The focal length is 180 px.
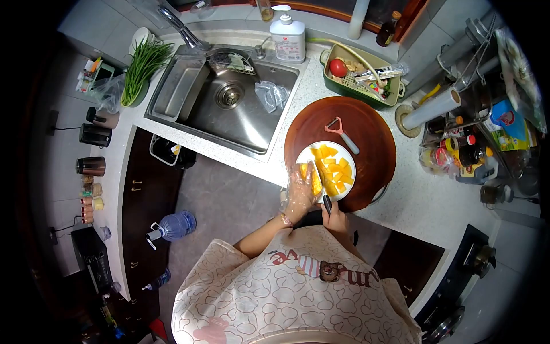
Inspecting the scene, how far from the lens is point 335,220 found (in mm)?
438

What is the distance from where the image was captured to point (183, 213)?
4.631 ft

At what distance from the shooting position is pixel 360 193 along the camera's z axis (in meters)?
0.555

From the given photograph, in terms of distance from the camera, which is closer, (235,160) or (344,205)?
(344,205)

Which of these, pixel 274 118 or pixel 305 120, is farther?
pixel 274 118

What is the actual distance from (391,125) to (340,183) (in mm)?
332

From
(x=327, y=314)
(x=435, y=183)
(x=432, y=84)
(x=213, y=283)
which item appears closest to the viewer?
(x=327, y=314)

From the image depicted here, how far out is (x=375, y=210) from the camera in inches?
23.43

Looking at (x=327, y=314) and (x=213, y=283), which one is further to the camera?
(x=213, y=283)

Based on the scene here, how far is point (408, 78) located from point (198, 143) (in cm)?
92.2

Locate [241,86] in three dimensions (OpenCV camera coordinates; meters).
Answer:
(-0.232, -0.493, 0.850)

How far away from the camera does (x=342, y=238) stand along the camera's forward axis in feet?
1.411

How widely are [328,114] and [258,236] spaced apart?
0.450 m

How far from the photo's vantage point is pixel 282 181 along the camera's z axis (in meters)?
0.626

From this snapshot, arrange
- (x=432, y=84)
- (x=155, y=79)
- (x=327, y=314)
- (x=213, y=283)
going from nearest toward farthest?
(x=327, y=314) → (x=213, y=283) → (x=432, y=84) → (x=155, y=79)

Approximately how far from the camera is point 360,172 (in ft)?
1.838

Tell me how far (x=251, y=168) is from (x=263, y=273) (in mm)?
444

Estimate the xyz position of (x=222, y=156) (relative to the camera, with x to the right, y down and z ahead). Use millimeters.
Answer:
(-234, -77, 646)

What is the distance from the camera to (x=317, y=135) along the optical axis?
575mm

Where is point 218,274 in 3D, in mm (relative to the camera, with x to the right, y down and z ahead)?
(-117, 175, 266)

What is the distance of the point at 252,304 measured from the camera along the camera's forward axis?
0.602ft

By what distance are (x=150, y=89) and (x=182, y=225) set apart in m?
1.104

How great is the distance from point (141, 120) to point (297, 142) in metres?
0.856
